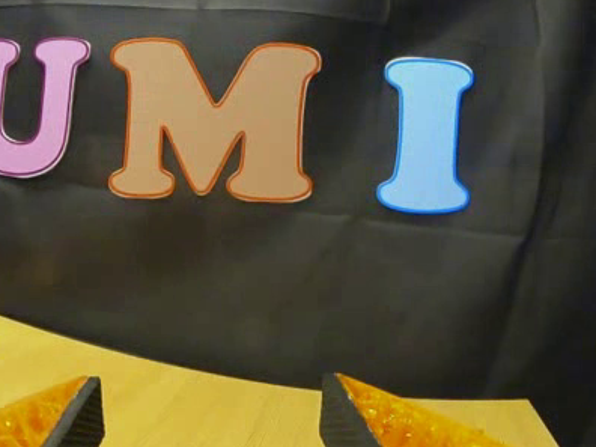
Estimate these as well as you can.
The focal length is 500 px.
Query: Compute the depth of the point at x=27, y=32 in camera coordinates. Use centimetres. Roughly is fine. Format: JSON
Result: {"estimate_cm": 81}
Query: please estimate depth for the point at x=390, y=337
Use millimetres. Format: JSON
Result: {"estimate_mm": 846}
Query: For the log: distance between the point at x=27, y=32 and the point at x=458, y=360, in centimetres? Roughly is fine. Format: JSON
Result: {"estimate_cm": 109}
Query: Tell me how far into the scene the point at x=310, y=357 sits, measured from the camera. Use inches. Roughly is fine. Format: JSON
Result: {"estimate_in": 34}
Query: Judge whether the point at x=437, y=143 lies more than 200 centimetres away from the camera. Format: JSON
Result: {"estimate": false}
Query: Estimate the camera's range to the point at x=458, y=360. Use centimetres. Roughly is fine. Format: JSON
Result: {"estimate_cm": 85}
